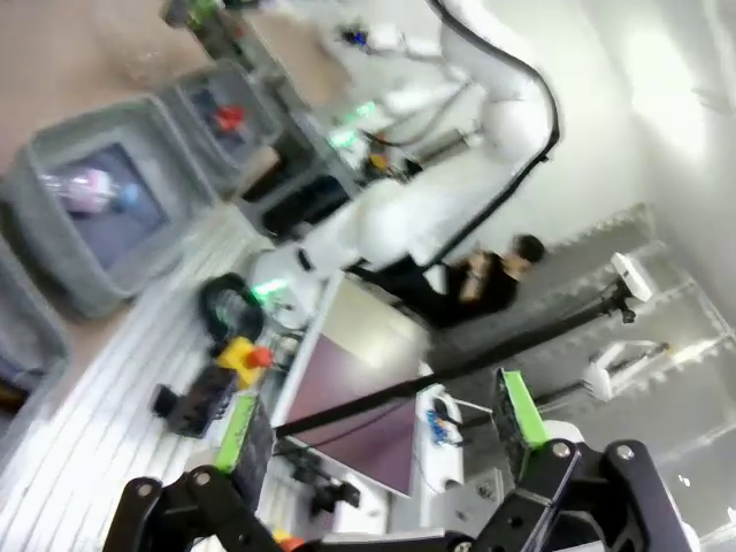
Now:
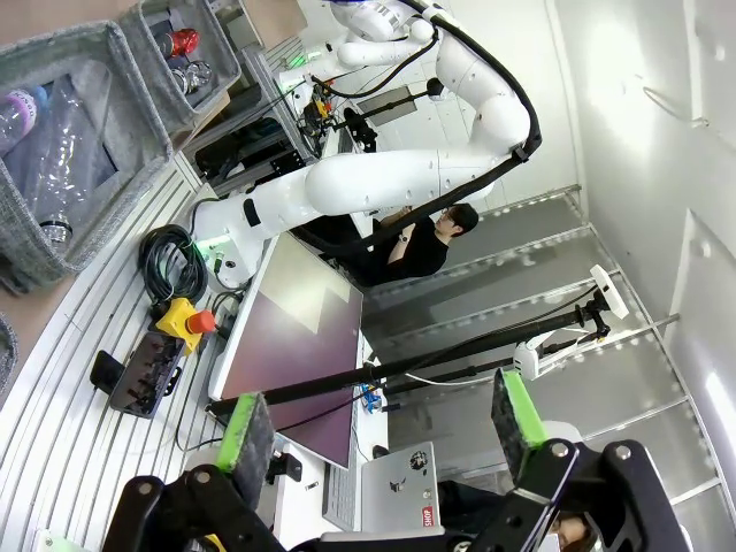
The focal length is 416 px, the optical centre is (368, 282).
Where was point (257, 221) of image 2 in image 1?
[311, 265]
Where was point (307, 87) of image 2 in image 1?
[359, 142]
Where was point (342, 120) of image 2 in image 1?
[398, 170]
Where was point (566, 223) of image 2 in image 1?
[634, 243]
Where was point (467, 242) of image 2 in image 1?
[540, 275]
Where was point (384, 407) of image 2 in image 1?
[459, 443]
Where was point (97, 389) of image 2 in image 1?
[154, 417]
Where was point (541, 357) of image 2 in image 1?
[611, 375]
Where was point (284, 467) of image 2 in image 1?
[342, 494]
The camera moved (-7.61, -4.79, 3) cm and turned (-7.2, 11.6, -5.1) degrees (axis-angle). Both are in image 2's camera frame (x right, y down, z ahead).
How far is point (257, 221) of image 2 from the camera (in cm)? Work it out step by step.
Same point in image 1: (311, 265)
Lens distortion: small
With the camera's turn undone = (311, 265) rotated by (7.2, -11.6, 5.1) degrees = (224, 200)
Disparity in x = 224 - 257 = -33 px
Pixels from centre = 224 - 368 = -144 px
Depth = (focal length * move right - pixels from centre * move ahead) / disparity = (416 * (-7.61) - (-144) * 3) / (-33) = (-3165.76 - (-432)) / (-33) = -2733.76 / (-33) = 82.8 cm
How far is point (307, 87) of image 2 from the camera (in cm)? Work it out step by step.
Same point in image 1: (359, 142)
Lens distortion: too large to triangulate
Depth ~ 173.3 cm
